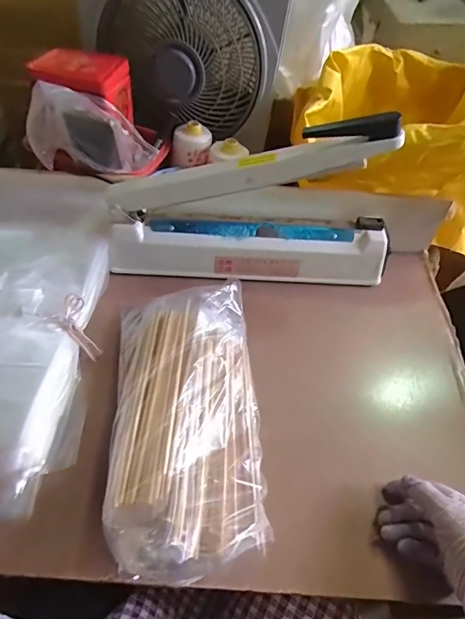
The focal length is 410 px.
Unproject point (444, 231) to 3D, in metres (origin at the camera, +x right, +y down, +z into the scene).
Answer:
(0.384, -0.141, 0.751)

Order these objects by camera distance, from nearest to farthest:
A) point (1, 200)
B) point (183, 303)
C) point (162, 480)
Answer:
point (162, 480), point (183, 303), point (1, 200)

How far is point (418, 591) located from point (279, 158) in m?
0.50

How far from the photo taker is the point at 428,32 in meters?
1.03

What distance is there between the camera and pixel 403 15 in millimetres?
1025

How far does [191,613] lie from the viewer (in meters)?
0.49

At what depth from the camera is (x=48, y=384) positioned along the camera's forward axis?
0.47 meters

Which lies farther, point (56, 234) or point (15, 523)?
point (56, 234)

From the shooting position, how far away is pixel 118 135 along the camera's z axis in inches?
24.28

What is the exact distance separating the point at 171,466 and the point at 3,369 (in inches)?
8.90

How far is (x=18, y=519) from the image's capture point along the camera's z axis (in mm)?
427

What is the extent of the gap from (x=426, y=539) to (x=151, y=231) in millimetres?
520

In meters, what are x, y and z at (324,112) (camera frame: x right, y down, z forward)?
(0.148, -0.317, 0.666)

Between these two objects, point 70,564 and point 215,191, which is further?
point 215,191

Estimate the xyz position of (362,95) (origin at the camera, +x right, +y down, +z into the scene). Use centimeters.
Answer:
(25.6, -42.1, 81.6)

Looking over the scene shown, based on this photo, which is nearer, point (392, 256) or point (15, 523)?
point (15, 523)

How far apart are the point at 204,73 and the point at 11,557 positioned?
71.7 cm

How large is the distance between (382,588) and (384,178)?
0.54 meters

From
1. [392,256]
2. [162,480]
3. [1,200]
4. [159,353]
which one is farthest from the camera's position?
[392,256]

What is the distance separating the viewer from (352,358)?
702 mm

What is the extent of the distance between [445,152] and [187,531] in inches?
22.90

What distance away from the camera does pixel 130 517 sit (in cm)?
38.3

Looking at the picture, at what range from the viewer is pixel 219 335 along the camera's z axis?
1.754ft
